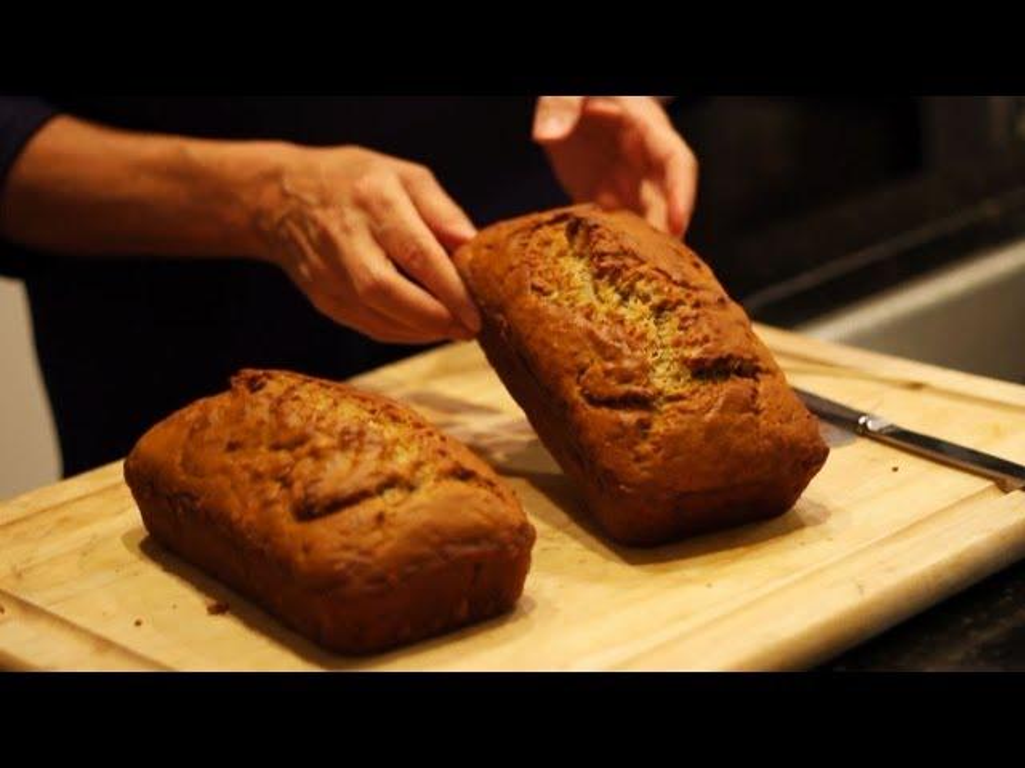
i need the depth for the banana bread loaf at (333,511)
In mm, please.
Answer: 1147
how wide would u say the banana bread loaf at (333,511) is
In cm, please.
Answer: 11
